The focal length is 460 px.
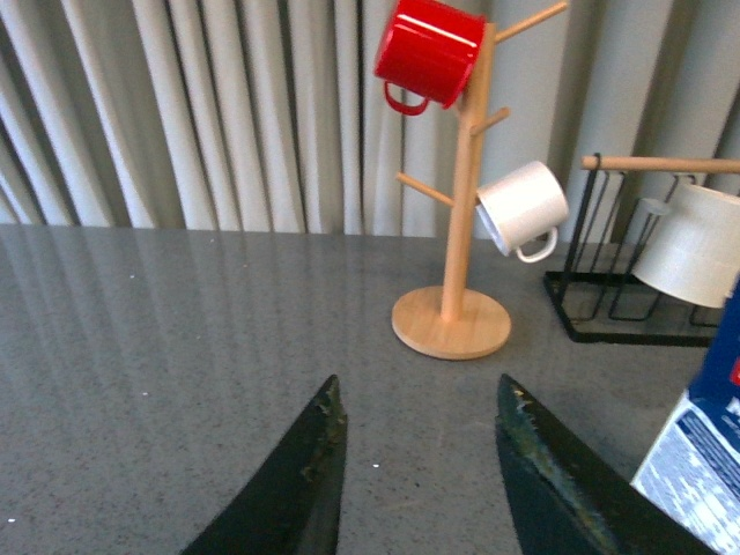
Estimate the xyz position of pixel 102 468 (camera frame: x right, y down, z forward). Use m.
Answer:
(-0.199, 0.137, 0.340)

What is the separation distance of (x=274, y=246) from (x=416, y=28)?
41.8cm

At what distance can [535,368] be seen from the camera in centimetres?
44.6

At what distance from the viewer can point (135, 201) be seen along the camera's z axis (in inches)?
28.23

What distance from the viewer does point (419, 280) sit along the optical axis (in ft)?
1.958

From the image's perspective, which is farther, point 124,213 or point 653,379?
point 124,213

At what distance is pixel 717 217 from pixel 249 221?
0.586 m

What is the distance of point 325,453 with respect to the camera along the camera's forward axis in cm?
7.4

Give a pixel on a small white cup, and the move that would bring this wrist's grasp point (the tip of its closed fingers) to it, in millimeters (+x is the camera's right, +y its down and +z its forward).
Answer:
(523,208), offset (128, -89, 311)

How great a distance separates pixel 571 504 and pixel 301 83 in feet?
2.029

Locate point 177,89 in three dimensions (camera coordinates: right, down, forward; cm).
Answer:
(-25.8, -26.2, 61.5)

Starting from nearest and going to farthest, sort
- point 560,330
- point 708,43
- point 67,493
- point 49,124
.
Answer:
point 67,493 < point 560,330 < point 708,43 < point 49,124

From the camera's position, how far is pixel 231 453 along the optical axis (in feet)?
1.161

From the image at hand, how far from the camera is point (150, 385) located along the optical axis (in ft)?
1.377

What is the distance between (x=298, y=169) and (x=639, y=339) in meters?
0.488

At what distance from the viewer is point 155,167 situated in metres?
0.705

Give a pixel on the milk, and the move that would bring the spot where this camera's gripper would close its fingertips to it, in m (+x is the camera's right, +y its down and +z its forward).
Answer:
(694, 457), offset (0.166, 0.072, 0.145)

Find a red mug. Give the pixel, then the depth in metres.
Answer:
(429, 52), 0.332 metres

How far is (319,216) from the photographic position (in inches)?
27.50

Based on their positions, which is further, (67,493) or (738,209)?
(738,209)
